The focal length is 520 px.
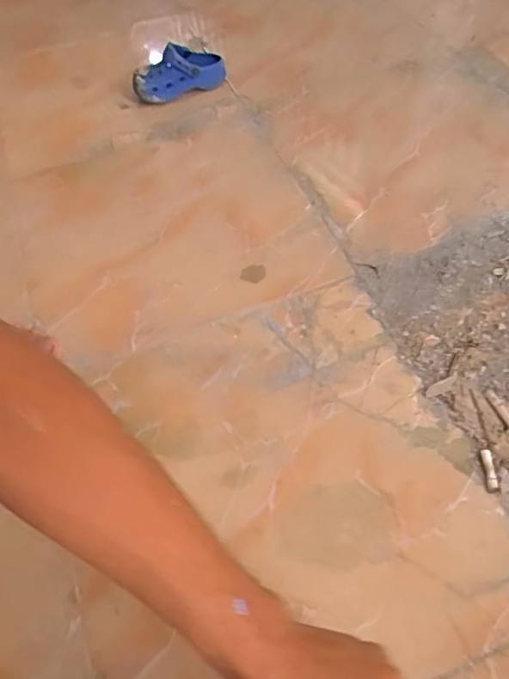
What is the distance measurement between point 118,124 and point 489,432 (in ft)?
2.550

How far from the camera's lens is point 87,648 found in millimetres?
439

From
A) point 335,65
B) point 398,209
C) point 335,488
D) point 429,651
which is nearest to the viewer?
point 429,651

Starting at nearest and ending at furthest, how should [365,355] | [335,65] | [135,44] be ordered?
1. [365,355]
2. [335,65]
3. [135,44]

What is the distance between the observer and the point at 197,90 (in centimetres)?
93.6

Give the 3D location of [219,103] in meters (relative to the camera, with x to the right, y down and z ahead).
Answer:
(-0.061, -0.414, 0.920)

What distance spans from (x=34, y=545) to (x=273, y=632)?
0.270 meters

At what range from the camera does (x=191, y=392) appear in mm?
582

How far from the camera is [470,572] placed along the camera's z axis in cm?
45.3

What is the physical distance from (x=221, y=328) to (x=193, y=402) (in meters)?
0.104

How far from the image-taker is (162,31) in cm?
116.1

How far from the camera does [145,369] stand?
60.3cm

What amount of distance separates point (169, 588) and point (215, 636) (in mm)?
41

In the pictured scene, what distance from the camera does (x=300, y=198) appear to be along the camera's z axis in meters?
0.760

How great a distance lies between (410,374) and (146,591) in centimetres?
36.4

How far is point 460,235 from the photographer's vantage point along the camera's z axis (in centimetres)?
67.5

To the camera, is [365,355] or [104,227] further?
[104,227]

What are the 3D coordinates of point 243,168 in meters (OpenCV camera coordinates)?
(-0.016, -0.262, 0.805)

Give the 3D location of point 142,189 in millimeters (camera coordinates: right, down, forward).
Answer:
(-173, -231, 808)

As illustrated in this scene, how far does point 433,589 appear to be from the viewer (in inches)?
17.73

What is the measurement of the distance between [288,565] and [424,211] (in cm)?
48.9

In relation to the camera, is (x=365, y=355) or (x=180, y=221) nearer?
(x=365, y=355)

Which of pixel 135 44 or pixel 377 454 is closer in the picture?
pixel 377 454
